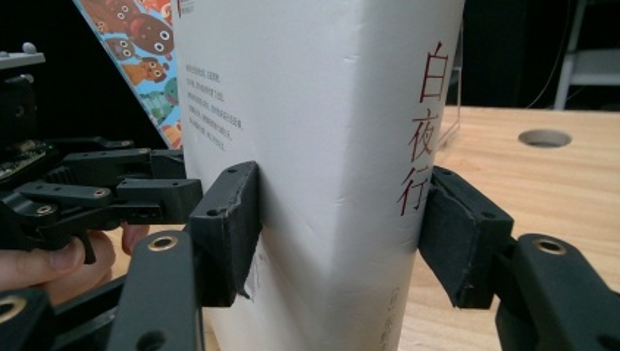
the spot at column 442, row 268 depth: 87 millimetres
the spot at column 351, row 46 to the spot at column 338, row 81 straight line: 8 millimetres
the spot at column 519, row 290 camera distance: 70 millimetres
